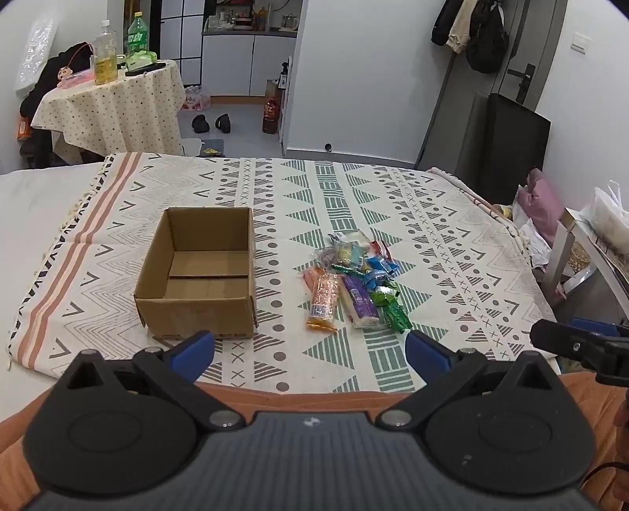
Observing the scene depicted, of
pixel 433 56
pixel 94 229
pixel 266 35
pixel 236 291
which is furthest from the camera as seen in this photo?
pixel 266 35

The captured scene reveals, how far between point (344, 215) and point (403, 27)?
139.5cm

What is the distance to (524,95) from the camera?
2.876 feet

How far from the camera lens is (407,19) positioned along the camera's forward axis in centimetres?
114.8

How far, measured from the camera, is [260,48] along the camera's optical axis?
2128mm

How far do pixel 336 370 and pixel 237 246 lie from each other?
0.277 m

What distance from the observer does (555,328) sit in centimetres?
12.6

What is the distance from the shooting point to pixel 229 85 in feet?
7.785

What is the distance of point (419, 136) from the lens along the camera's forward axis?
1.747 m

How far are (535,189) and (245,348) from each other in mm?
918

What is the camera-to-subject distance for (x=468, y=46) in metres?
1.016

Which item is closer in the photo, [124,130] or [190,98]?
[124,130]

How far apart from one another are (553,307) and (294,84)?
5.450 ft

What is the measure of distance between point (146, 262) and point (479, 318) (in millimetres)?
572

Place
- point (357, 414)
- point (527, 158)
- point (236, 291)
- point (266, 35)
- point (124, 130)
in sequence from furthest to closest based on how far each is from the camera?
1. point (266, 35)
2. point (527, 158)
3. point (124, 130)
4. point (236, 291)
5. point (357, 414)

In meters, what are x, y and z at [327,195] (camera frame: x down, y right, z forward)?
(-0.170, 0.043, 0.727)

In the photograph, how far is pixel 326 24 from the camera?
118.1cm

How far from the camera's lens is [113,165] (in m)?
0.676

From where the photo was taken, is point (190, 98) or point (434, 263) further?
point (190, 98)

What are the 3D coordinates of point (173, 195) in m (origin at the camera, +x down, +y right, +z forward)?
(-0.165, -0.337, 0.650)

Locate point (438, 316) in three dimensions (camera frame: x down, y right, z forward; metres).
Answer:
(0.097, 0.230, 0.485)

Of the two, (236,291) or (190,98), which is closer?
(236,291)

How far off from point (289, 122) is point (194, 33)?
2.001 meters
